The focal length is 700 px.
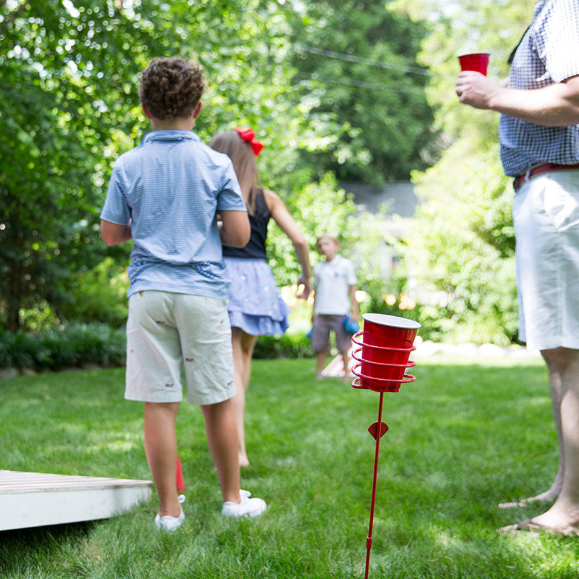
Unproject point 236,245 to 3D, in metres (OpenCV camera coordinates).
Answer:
(-0.21, -0.18, 2.79)

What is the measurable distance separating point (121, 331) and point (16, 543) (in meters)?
8.45

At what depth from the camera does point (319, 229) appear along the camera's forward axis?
16.2m

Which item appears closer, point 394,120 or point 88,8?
point 88,8

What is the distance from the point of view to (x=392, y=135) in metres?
27.2

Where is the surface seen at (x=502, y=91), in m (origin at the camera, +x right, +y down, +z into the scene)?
(0.71, -0.66, 2.34)

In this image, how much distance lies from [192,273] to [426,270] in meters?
12.9

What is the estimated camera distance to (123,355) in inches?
391

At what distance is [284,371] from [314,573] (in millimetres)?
6774

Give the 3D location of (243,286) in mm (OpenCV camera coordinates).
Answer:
(-229, -17, 3480)

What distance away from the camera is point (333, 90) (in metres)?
24.8

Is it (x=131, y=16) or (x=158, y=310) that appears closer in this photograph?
(x=158, y=310)

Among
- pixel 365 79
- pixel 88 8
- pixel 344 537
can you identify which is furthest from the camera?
pixel 365 79

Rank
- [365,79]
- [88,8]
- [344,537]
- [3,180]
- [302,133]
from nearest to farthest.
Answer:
[344,537]
[88,8]
[3,180]
[302,133]
[365,79]

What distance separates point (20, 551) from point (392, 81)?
26467 mm

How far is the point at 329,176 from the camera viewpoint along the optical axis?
18914 millimetres

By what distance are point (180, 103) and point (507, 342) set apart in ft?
39.5

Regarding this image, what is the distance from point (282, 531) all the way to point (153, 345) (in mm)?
823

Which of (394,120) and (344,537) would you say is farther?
(394,120)

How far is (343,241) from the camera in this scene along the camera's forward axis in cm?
1662

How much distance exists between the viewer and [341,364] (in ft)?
27.5

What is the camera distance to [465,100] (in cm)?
236

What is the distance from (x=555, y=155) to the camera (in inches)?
97.0
